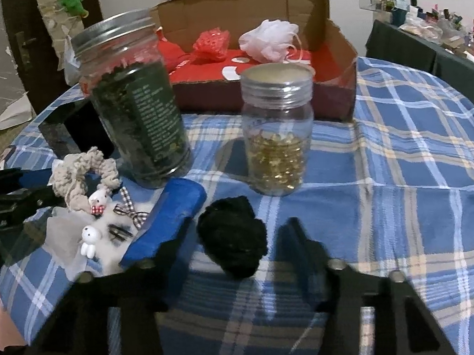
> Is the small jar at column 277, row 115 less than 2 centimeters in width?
No
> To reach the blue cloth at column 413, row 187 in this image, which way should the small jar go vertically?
down
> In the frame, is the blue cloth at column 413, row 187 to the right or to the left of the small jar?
right
